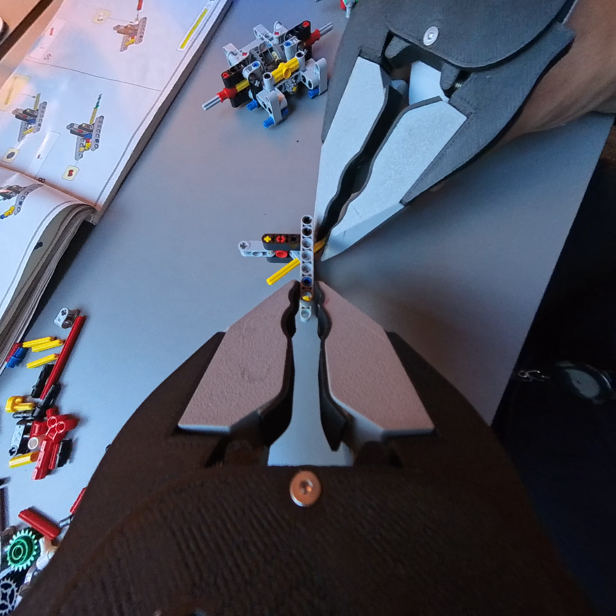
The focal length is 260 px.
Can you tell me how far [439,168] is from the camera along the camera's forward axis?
0.385 ft

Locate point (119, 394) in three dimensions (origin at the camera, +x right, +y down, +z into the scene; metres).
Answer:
(-0.135, 0.062, 0.185)

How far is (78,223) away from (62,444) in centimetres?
16.6

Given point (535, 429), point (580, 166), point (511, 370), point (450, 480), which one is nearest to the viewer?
point (450, 480)

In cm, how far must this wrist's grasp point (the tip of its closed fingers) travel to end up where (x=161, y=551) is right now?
12.5

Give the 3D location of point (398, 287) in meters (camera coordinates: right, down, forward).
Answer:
(0.063, -0.014, 0.178)

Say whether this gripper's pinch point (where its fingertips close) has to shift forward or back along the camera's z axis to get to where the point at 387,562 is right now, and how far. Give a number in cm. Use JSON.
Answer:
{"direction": "back", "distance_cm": 11.1}

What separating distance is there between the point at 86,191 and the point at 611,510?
0.442 meters

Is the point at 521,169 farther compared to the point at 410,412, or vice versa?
the point at 521,169

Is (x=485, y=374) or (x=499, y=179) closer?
(x=485, y=374)

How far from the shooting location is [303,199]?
204 millimetres

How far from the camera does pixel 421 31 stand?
106mm

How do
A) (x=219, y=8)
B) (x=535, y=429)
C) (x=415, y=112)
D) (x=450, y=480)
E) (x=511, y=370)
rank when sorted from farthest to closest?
(x=219, y=8) > (x=535, y=429) > (x=511, y=370) > (x=415, y=112) > (x=450, y=480)

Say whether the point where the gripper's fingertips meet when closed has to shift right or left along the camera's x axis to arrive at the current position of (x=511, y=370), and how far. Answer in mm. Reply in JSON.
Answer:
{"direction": "right", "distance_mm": 124}

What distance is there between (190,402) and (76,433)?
18.4 centimetres

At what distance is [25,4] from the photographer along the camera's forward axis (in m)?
0.310

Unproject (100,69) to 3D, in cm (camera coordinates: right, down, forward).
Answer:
(-20.8, -24.0, 25.9)

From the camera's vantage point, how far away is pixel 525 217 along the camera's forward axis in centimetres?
17.8

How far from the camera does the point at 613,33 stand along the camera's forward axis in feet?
0.383

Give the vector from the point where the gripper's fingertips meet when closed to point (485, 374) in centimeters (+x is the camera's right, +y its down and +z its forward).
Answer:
(11.0, 5.6, 0.7)

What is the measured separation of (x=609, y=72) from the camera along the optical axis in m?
0.131

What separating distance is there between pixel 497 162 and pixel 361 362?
20.4cm

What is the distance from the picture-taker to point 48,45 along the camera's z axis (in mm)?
278

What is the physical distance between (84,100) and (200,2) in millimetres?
155

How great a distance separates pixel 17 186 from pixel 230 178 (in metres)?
0.174

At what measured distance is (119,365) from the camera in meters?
0.190

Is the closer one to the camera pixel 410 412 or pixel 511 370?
pixel 410 412
